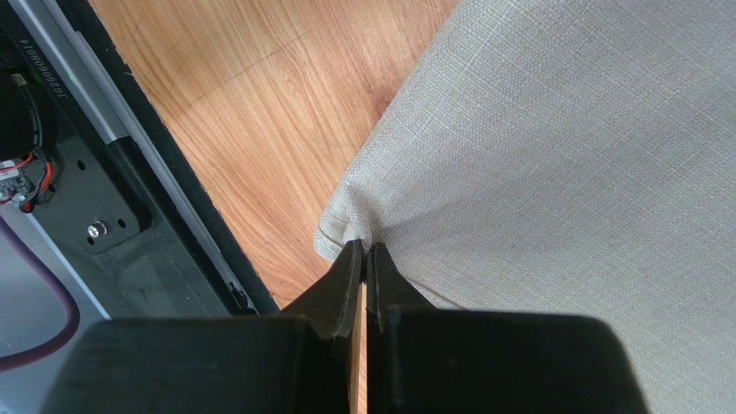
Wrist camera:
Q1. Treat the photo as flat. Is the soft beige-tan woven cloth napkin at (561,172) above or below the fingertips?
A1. above

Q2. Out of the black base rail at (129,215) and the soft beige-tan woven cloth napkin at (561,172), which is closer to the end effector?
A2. soft beige-tan woven cloth napkin

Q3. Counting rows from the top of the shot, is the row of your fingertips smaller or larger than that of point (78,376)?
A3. smaller

